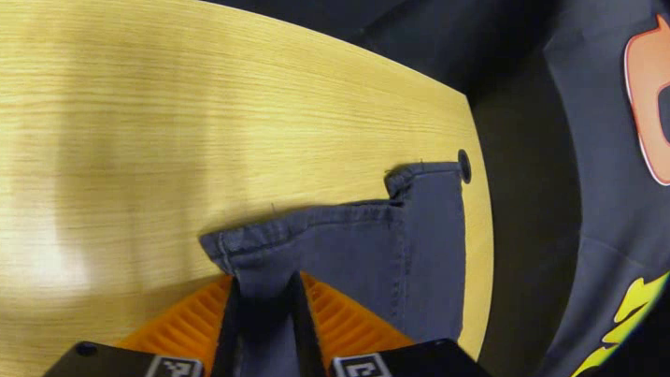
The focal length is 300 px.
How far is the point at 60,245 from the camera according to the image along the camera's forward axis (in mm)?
86

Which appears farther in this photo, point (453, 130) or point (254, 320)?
point (453, 130)

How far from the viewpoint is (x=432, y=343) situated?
0.080m

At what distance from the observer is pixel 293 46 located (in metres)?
0.202

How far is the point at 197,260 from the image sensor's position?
0.442ft

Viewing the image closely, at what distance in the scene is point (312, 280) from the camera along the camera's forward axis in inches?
5.69

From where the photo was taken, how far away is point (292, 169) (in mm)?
186

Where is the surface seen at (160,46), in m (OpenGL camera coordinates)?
(-0.094, 0.090, -0.127)

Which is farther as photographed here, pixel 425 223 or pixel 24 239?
pixel 425 223

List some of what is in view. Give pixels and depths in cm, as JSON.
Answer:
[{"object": "jeans", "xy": [382, 250], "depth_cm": 23.3}, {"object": "wooden table", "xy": [46, 126], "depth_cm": 8.4}]

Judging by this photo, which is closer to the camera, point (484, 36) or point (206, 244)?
point (206, 244)

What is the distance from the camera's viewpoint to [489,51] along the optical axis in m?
0.494

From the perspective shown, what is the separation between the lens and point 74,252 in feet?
0.298

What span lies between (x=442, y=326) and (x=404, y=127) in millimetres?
272

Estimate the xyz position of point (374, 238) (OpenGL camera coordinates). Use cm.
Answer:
(3.1, -4.3, -22.6)

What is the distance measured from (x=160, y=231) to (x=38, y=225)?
0.197ft

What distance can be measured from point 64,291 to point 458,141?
0.484 m

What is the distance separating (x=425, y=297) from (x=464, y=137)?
0.308 metres
